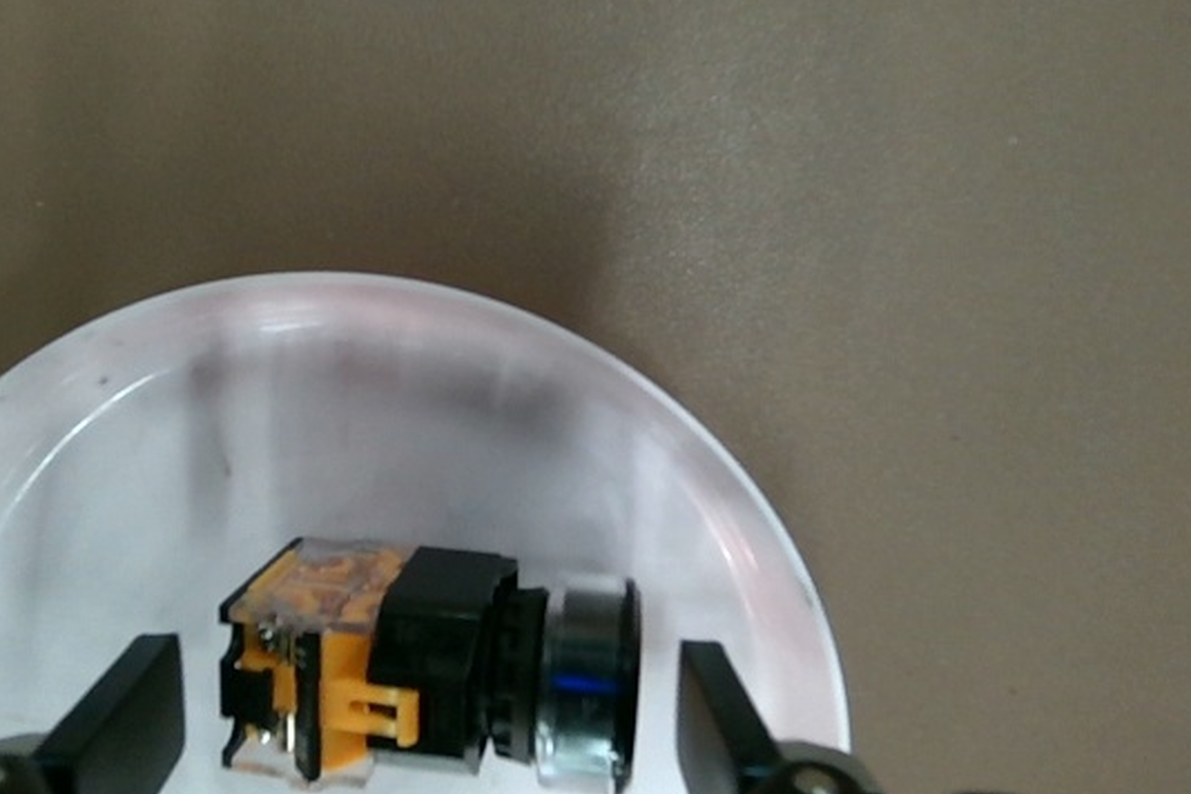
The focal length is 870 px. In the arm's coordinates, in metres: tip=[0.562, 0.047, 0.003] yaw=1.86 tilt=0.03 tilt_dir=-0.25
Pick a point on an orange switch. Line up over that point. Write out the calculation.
Orange switch: at (427, 683)
Where the gripper would land: (439, 663)
Offset right in the image ≈ 0.000 m
Offset up in the image ≈ 0.011 m (measured in the arm's xy plane; from this camera angle, the point appears below the landing spot)
Image right, in the arm's axes = (cos(yaw), sin(yaw)) = (cos(1.86), sin(1.86)) = (-0.285, 0.958)
Image up, in the arm's axes = (-sin(yaw), cos(yaw)) = (-0.958, -0.285)
Move = offset right · image right + offset up · image up = 0.000 · (-0.285, 0.958) + 0.011 · (-0.958, -0.285) = (-0.011, -0.003) m
Target = tip + move = (0.562, 0.047) + (-0.011, -0.003) = (0.551, 0.044) m
Length of the move = √((-0.011)² + (-0.003)²) = 0.011 m
Lined up before moving (within 0.02 m)? 0.011 < 0.02, so yes
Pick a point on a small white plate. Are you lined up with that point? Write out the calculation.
Small white plate: at (335, 411)
Where the gripper would land: (439, 663)
Offset right in the image ≈ -0.019 m
Offset up in the image ≈ 0.047 m
Image right, in the arm's axes = (cos(yaw), sin(yaw)) = (cos(1.86), sin(1.86)) = (-0.285, 0.958)
Image up, in the arm's axes = (-sin(yaw), cos(yaw)) = (-0.958, -0.285)
Move = offset right · image right + offset up · image up = -0.019 · (-0.285, 0.958) + 0.047 · (-0.958, -0.285) = (-0.040, -0.032) m
Target = tip + move = (0.562, 0.047) + (-0.040, -0.032) = (0.522, 0.015) m
Length of the move = √((-0.040)² + (-0.032)²) = 0.051 m
Lined up (within 0.02 m)? 0.051 ≥ 0.02, so no
